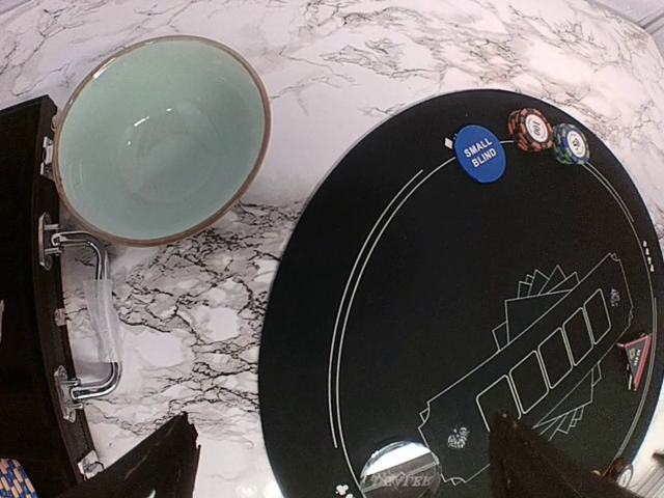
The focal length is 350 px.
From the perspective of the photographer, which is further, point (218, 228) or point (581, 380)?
point (581, 380)

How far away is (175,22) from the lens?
0.22 m

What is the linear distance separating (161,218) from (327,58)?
175 millimetres

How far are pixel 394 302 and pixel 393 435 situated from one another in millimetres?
94

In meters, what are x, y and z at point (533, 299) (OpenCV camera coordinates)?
(0.160, 0.035, 0.255)

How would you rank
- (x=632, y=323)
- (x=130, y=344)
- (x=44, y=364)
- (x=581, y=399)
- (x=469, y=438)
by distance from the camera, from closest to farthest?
1. (x=44, y=364)
2. (x=130, y=344)
3. (x=469, y=438)
4. (x=581, y=399)
5. (x=632, y=323)

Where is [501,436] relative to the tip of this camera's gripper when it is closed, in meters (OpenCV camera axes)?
(0.046, -0.002, -0.009)

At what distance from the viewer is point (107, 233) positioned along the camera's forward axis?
5.57 inches

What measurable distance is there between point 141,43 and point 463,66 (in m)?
0.26

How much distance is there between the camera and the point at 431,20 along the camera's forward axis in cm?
27.0

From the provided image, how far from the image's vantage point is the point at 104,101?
155 mm

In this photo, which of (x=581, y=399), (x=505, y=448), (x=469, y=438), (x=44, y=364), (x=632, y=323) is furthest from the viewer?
(x=632, y=323)

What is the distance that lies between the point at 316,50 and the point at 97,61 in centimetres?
17.9

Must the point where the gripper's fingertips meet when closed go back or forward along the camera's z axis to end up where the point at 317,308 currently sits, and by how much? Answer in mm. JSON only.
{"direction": "forward", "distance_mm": 126}

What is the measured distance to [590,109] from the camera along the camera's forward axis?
308 mm

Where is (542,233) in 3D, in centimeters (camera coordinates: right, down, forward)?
(17.3, -1.9, 26.4)

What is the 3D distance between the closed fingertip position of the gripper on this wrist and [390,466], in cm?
15.8

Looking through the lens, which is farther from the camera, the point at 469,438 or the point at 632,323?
the point at 632,323

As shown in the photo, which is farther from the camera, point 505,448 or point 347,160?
point 347,160

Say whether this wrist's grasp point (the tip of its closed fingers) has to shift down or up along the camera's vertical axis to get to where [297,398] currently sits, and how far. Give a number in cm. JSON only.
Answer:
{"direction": "down", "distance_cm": 3.8}

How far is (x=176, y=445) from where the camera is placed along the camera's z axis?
0.08 meters

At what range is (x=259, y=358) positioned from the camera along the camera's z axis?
0.21m

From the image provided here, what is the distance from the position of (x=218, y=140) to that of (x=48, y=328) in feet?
0.51

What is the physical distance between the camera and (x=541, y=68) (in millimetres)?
295

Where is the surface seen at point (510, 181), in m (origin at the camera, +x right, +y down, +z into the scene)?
(0.142, -0.062, 0.261)

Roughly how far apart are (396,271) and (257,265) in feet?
0.30

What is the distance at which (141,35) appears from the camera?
0.696 ft
